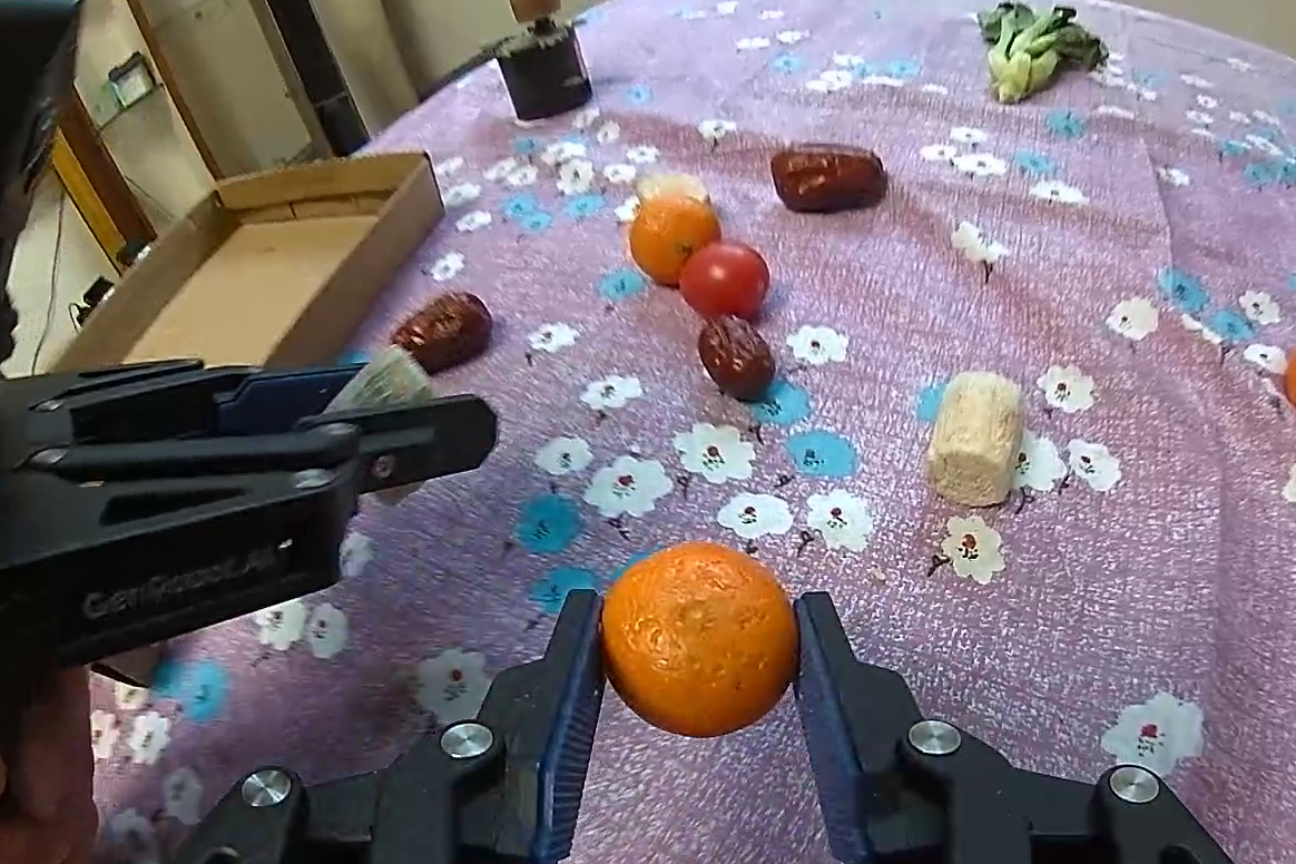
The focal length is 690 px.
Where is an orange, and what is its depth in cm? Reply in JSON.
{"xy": [697, 624], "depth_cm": 10.5}
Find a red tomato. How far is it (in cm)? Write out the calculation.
Position in the image: (722, 277)
Edges: (680, 278), (768, 281)
Apparent span = √((768 - 680)² + (281 - 278)²) = 88 px
Real span ≈ 3.2 cm
Depth = focal length · real span / apparent span = 690 · 3.2 / 88 = 25.1 cm
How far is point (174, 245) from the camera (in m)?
0.353
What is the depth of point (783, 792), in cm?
14.6
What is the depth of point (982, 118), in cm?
33.0
